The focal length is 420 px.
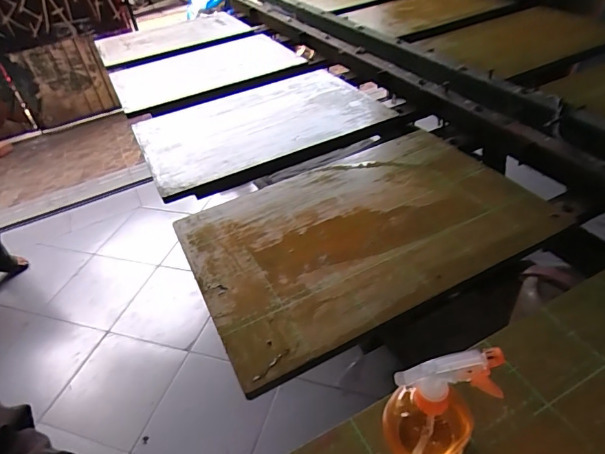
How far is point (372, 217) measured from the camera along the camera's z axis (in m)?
0.76

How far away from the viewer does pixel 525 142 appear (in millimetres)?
790

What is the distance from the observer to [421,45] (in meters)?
1.28

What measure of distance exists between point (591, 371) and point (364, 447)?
0.29 m

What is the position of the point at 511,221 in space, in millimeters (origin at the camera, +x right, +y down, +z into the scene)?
(348, -10, 700)

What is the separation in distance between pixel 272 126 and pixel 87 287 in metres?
1.36

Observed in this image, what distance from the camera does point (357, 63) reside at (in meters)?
1.24

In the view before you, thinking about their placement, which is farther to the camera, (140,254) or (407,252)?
(140,254)

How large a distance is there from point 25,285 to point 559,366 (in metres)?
2.17

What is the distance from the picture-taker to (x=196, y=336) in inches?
66.94

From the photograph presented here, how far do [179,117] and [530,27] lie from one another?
1.02 metres

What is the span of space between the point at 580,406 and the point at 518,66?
89.3 cm

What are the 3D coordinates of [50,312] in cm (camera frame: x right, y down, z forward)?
(-112.2, 38.1, 187.7)

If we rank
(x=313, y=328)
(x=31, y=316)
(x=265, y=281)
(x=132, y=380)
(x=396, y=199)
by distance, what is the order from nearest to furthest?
(x=313, y=328) < (x=265, y=281) < (x=396, y=199) < (x=132, y=380) < (x=31, y=316)

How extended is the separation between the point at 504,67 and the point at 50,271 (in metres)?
2.04

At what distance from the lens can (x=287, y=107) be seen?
43.92 inches

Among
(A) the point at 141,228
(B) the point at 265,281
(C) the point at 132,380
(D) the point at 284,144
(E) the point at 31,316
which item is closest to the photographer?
(B) the point at 265,281

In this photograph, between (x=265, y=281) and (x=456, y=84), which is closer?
(x=265, y=281)

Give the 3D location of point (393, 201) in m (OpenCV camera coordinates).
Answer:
(0.168, -0.048, 0.778)

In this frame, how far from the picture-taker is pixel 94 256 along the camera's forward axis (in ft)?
6.74

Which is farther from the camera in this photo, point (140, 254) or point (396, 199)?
point (140, 254)

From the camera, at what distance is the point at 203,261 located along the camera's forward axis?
717mm

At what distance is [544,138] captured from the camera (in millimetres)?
766
